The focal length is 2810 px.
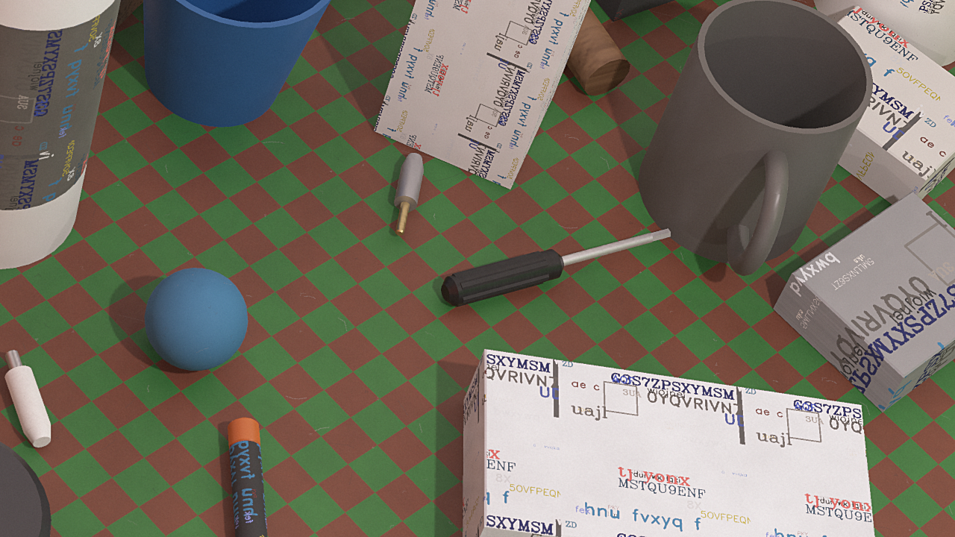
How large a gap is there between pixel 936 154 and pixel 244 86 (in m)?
0.33

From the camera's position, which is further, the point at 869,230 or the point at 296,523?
the point at 869,230

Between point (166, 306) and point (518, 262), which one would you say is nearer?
point (166, 306)

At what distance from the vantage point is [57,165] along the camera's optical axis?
1.15 metres

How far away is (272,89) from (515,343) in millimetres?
159

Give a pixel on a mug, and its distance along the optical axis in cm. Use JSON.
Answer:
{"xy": [743, 157], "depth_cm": 123.3}

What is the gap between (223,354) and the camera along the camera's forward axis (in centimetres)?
115.8

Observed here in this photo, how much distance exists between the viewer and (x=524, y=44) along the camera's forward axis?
121.5cm

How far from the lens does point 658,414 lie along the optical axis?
1172 mm

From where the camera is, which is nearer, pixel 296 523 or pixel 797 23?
pixel 296 523

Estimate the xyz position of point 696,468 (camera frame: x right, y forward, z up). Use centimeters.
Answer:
(9.0, 116.0, -8.2)

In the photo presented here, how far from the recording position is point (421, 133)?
1275 mm

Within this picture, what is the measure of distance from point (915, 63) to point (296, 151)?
311 millimetres

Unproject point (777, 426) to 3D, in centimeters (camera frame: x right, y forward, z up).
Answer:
(12.7, 118.4, -6.7)

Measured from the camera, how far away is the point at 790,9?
1.27 meters

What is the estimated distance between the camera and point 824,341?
1.26 m

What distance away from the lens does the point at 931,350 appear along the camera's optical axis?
4.087 feet

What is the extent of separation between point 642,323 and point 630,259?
0.04 metres
